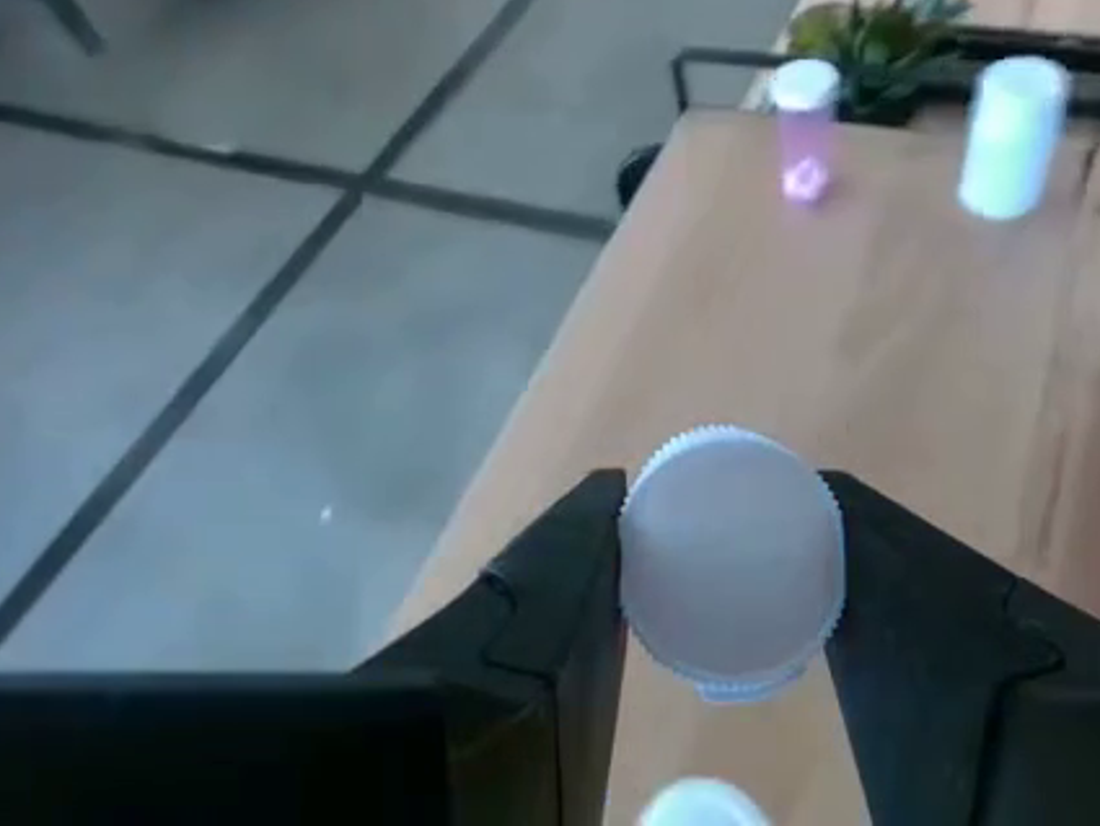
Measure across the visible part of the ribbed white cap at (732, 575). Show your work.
True size ≈ 2.9 cm
Endpoints: (732, 428), (732, 700)
Size in pixels = 700 − 428 = 272 px
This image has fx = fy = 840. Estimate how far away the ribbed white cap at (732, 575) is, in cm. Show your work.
Distance = focal length × true size / size in pixels = 840 × 2.9 / 272 = 9.0 cm
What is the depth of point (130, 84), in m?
2.58
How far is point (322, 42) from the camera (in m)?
2.54
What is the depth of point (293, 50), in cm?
254.6
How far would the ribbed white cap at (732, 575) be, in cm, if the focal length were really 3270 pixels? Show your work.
Distance = focal length × true size / size in pixels = 3270 × 2.9 / 272 = 34.9 cm
